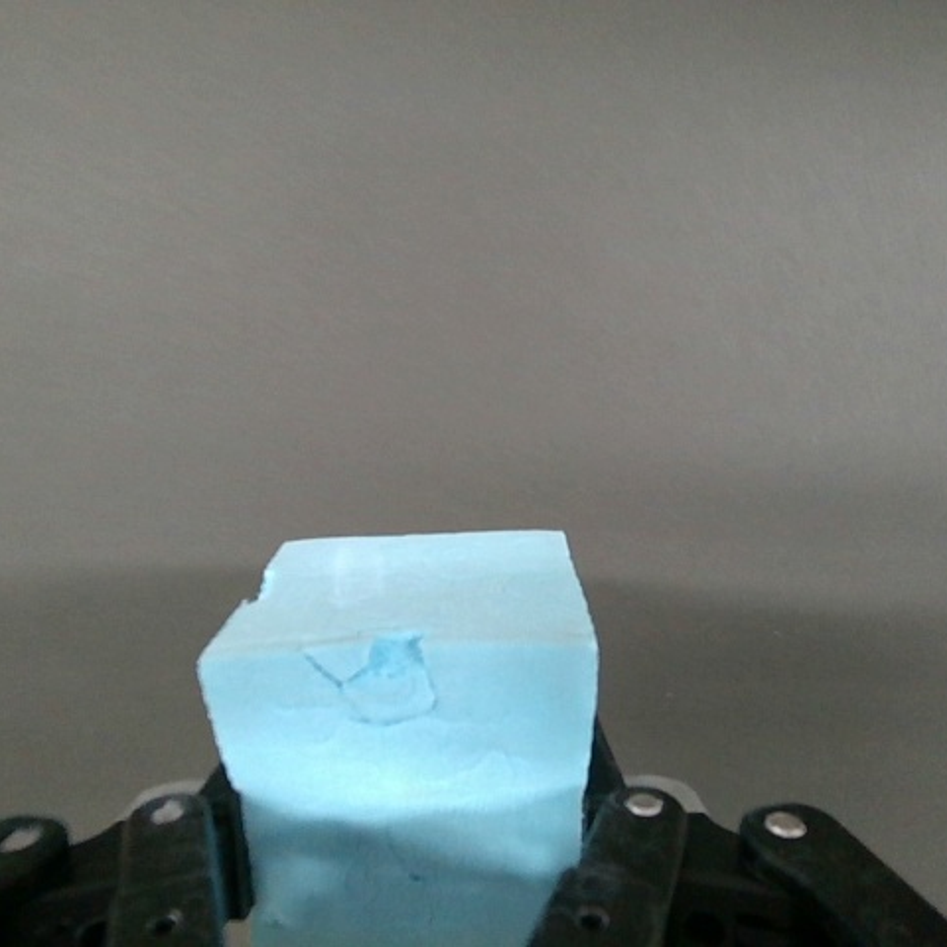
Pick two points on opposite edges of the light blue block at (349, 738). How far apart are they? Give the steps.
Actual size ≈ 5.8 cm
Edges: (218, 738), (590, 738)
Size in the image = 590 − 218 = 372 px
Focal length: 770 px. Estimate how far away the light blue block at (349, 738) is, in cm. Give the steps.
Depth = focal length × actual size ÷ size in the image = 770 × 5.8 ÷ 372 = 12.0 cm
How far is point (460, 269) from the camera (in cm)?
31.0
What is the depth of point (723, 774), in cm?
33.9
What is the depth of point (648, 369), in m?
0.320
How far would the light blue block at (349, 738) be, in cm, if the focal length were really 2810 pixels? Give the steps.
Depth = focal length × actual size ÷ size in the image = 2810 × 5.8 ÷ 372 = 43.8 cm
